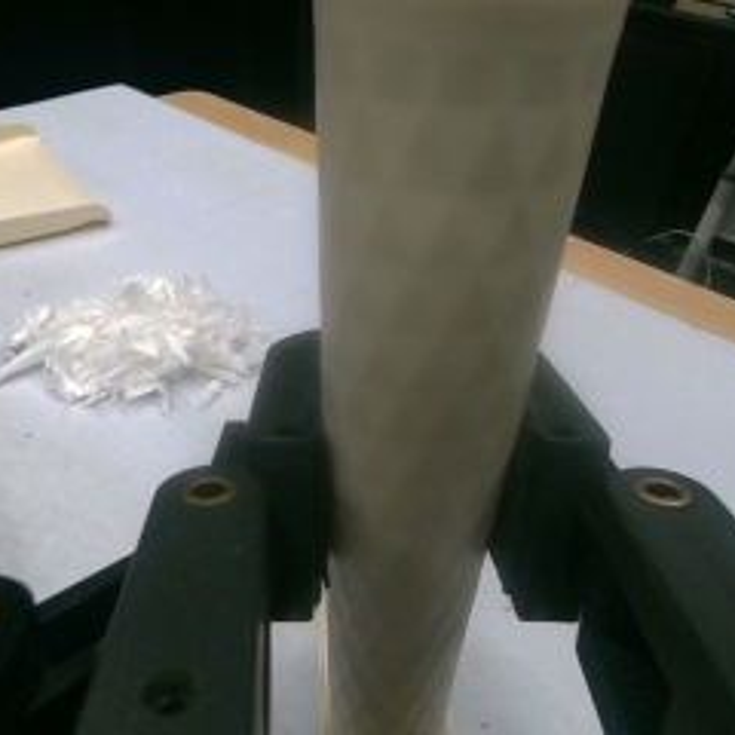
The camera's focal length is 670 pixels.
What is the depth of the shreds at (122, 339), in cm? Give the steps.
True size ≈ 13.0 cm
Endpoints: (10, 339), (264, 339)
Size in the image = 264 − 10 = 254 px
Depth = focal length × true size / size in the image = 670 × 13.0 / 254 = 34.3 cm
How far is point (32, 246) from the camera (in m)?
0.423
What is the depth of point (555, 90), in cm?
5.3
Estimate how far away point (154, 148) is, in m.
0.567
